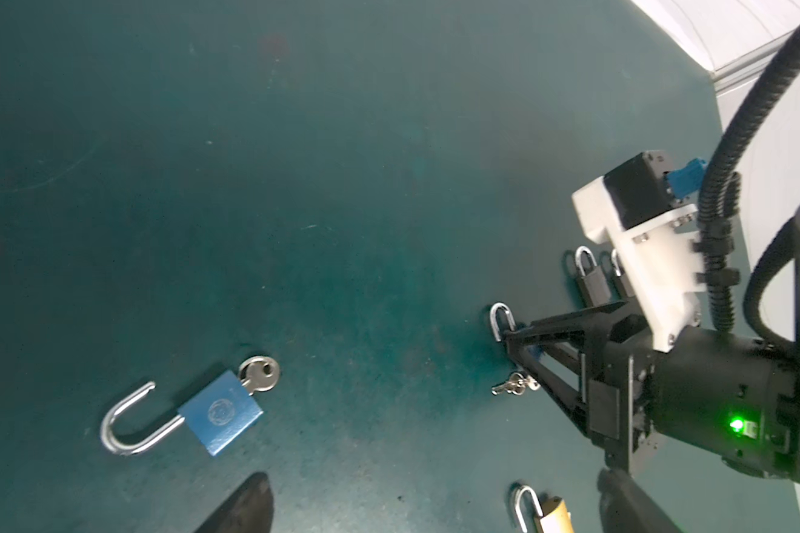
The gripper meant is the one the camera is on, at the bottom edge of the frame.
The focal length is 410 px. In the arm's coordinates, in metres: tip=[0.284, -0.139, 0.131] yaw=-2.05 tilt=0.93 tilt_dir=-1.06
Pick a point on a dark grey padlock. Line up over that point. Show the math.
Dark grey padlock: at (588, 276)
Going straight down, the gripper lands at: (271, 444)
Error right in the picture ≈ 0.252 m
Error up in the picture ≈ 0.107 m
Picture right, in the arm's axes = (cos(yaw), sin(yaw)) = (cos(-2.05), sin(-2.05)) = (-0.461, -0.887)
Picture up, in the arm's axes = (-sin(yaw), cos(yaw)) = (0.887, -0.461)
Move = error right × picture right + error up × picture up = 0.252 × (-0.461, -0.887) + 0.107 × (0.887, -0.461) = (-0.021, -0.273) m
Goal = tip + move = (0.284, -0.139) + (-0.021, -0.273) = (0.263, -0.412) m
Distance to move = √((-0.021)² + (-0.273)²) = 0.274 m
Lined up to begin with (within 0.02 m)? 0.274 ≥ 0.02, so no
